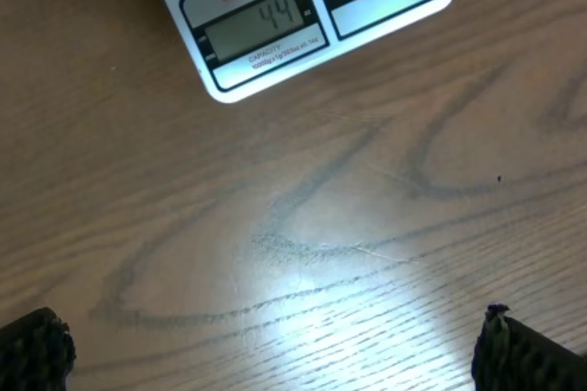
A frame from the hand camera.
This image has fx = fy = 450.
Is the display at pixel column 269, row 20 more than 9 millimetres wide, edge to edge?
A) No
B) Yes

B

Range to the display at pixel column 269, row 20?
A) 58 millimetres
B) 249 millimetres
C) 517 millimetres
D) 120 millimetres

B

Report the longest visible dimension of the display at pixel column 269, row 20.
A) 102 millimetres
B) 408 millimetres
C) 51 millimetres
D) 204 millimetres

C

